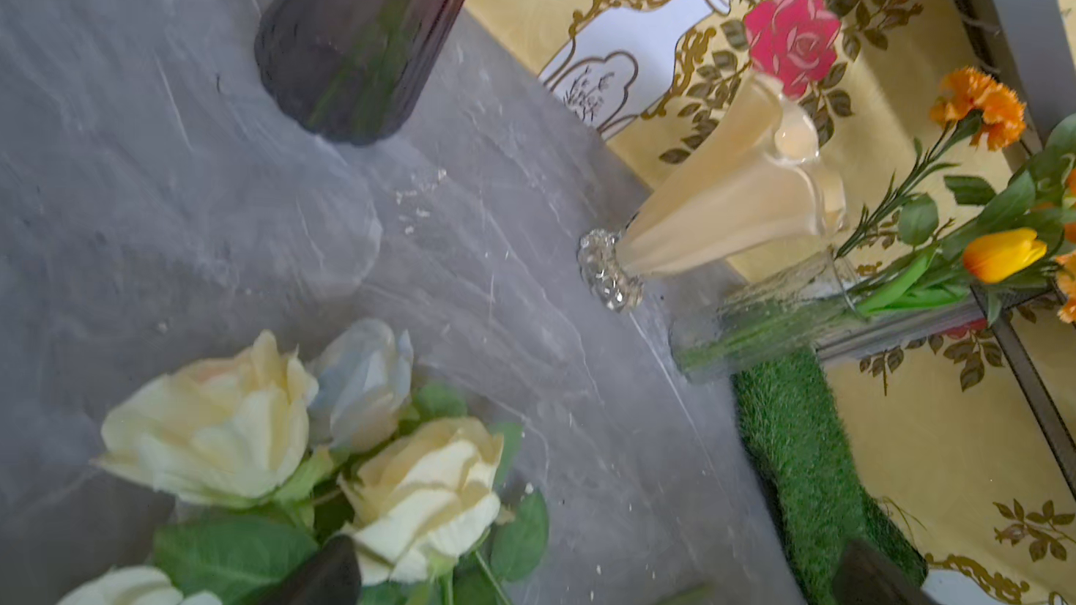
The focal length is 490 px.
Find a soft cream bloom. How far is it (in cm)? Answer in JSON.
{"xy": [207, 435], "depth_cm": 16.9}
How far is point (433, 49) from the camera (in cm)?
32.0
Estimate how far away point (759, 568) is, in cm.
52.1
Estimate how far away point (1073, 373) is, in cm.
67.3
